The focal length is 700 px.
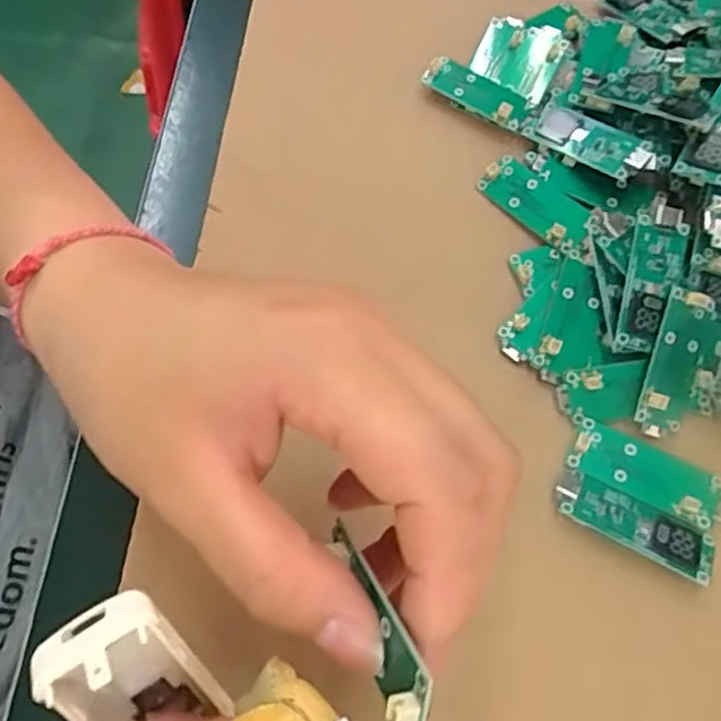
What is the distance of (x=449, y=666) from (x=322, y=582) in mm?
116

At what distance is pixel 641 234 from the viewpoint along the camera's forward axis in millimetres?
256

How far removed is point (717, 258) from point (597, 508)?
0.336 ft

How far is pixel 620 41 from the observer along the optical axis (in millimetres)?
301

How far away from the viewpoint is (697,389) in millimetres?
256

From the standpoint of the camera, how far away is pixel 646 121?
0.276 m

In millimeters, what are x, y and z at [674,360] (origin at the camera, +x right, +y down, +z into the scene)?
(108, -1, 254)

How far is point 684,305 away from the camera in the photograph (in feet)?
0.823

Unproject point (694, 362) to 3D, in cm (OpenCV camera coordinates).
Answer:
(11.5, 0.0, 25.5)

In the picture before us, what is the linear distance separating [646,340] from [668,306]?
0.044ft

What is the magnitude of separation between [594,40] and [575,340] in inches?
5.57

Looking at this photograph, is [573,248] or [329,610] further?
[573,248]

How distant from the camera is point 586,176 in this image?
283mm

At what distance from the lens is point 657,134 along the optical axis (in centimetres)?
27.8

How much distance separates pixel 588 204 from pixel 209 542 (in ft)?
0.675

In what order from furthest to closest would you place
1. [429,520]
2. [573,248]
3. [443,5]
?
[443,5]
[573,248]
[429,520]

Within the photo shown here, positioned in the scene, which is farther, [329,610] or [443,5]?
[443,5]

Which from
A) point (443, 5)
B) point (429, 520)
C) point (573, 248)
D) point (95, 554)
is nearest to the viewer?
point (429, 520)

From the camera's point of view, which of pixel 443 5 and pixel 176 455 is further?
pixel 443 5

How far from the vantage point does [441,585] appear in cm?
13.4

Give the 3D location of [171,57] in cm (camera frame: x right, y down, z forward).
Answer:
(-27.1, -43.7, 96.0)

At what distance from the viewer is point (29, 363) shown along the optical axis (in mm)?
316

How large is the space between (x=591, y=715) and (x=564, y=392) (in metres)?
0.105
